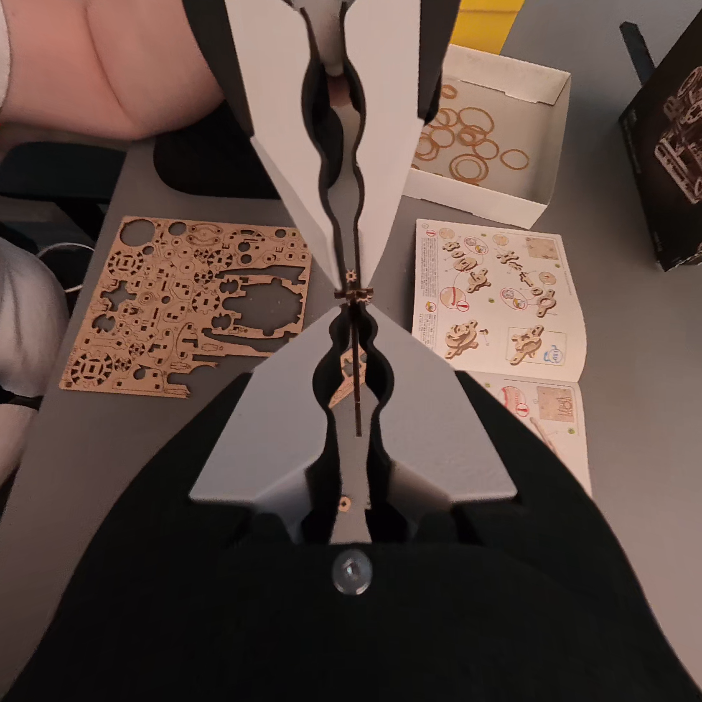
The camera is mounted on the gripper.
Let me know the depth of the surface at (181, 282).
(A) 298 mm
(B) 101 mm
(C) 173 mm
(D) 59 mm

A

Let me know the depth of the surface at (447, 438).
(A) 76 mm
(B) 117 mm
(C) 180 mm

A

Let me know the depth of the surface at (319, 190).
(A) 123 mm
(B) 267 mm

A

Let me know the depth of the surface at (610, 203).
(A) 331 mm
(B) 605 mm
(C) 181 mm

A

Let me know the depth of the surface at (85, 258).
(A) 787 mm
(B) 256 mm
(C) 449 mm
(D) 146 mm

C

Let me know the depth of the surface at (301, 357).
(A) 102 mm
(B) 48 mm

A

